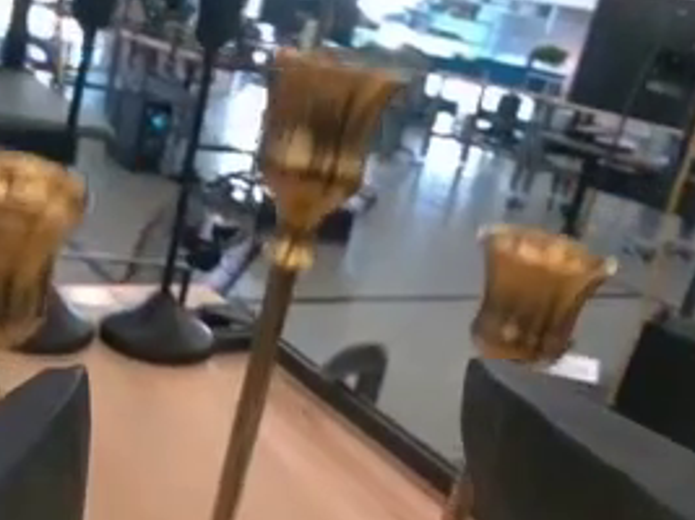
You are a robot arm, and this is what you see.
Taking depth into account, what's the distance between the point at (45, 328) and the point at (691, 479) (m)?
Estimated: 0.41 meters.
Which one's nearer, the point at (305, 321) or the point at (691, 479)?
The point at (691, 479), by the look of it.
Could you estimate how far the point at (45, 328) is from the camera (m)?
0.44 meters, roughly.
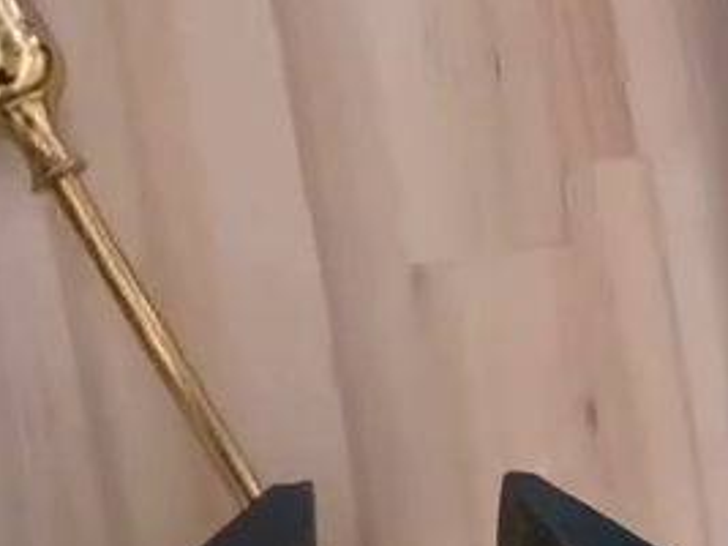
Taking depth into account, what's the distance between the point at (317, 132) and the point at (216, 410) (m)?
Estimated: 0.07 meters.
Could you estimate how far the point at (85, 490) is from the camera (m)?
0.18 meters, roughly.
